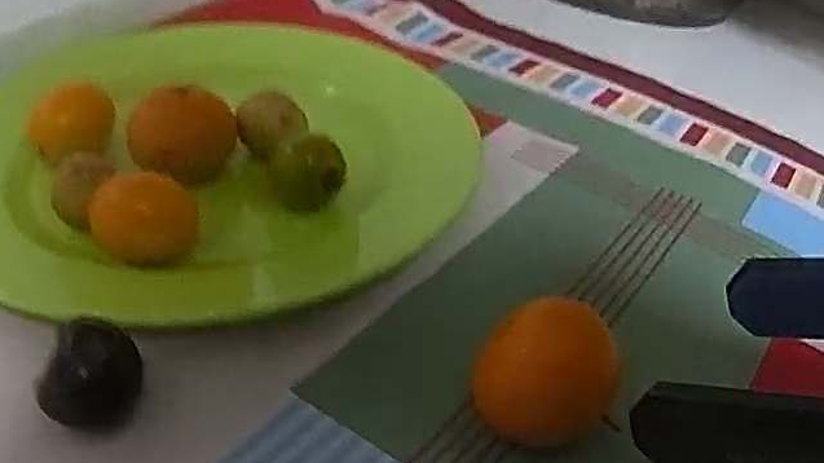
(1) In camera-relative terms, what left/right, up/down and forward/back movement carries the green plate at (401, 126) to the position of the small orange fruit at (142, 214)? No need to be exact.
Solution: Left 9 cm, down 5 cm and back 7 cm.
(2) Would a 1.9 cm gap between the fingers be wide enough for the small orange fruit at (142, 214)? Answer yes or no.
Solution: No.
